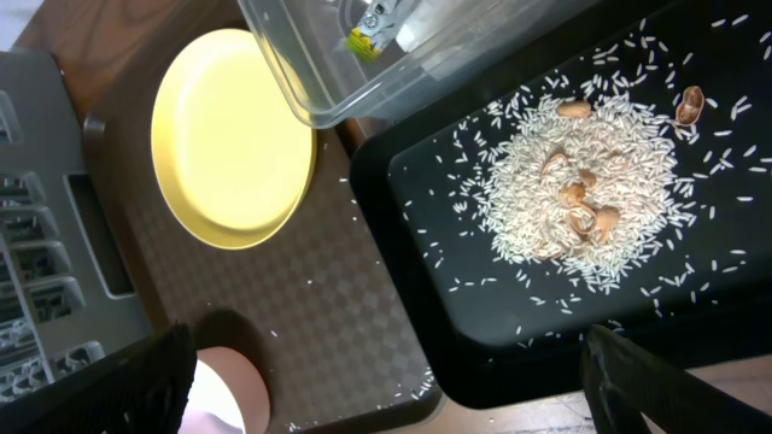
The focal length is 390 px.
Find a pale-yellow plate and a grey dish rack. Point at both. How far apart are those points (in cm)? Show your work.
Pale-yellow plate: pixel (232, 140), depth ≈ 35.1 cm
Grey dish rack: pixel (74, 318), depth ≈ 37.5 cm
Offset in the image plane ≈ 23.4 cm
Depth offset = 37.5 − 35.1 = 2.4 cm
Distance = √(offset in the image plane² + depth offset²) = √(23.4² + 2.4²) = 23.5 cm
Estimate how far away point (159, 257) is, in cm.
41.4
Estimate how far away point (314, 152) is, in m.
0.312
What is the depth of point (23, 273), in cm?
36.1
